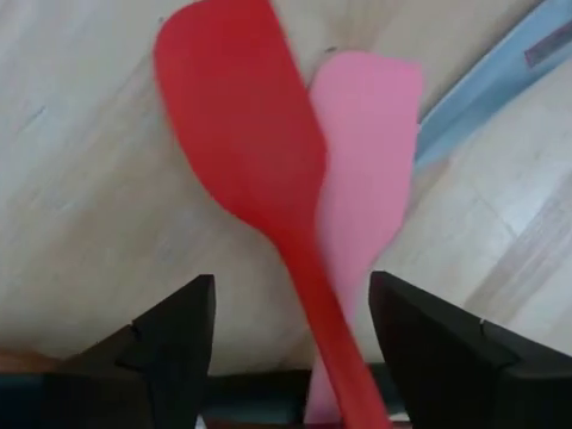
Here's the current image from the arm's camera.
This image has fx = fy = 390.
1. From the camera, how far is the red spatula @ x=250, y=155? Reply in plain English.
It's roughly 107 millimetres from the lens.
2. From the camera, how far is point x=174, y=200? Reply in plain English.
It's roughly 111 millimetres from the lens.
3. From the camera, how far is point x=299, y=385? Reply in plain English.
It's roughly 128 millimetres from the lens.
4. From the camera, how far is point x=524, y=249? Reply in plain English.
It's roughly 157 millimetres from the lens.
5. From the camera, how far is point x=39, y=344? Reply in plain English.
It's roughly 106 millimetres from the lens.
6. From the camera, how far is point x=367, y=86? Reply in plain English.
It's roughly 118 millimetres from the lens.
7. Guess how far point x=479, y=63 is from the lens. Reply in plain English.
It's 133 millimetres away.
